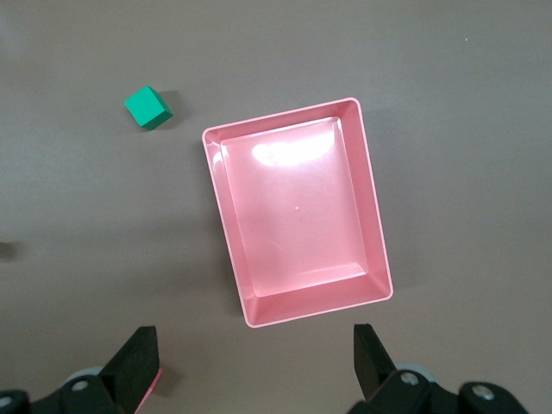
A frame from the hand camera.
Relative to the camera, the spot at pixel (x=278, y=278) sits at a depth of 63.1 cm.
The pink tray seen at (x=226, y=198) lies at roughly 57.5 cm from the camera.
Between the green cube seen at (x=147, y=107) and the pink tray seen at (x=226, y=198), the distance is 19.6 cm.
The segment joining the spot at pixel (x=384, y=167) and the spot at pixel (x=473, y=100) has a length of 19.6 cm.
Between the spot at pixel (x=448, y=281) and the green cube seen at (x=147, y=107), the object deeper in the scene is the spot at pixel (x=448, y=281).
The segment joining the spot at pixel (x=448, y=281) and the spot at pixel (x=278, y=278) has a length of 32.4 cm.
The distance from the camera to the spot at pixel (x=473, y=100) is 59.0 cm.
